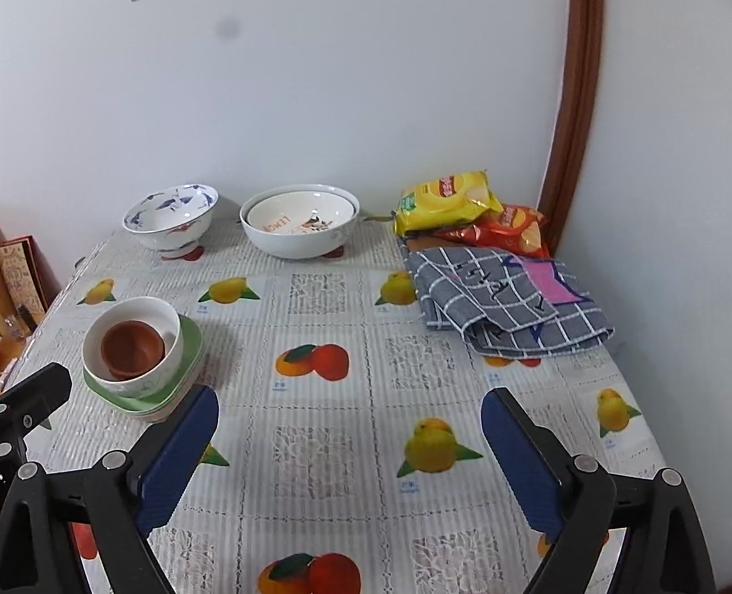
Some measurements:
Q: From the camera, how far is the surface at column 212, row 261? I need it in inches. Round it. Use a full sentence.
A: Along the camera's viewing axis, the surface at column 212, row 261 is 21 in out.
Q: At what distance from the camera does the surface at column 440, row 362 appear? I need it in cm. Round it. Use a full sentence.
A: The z-distance from the camera to the surface at column 440, row 362 is 39 cm.
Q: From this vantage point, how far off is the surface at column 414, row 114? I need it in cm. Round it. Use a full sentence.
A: The surface at column 414, row 114 has a depth from the camera of 56 cm.
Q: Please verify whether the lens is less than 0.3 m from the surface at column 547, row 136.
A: No.
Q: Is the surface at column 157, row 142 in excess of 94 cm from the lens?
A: No.
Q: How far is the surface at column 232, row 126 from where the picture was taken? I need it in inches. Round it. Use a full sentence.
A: The camera sees the surface at column 232, row 126 at a depth of 21 in.
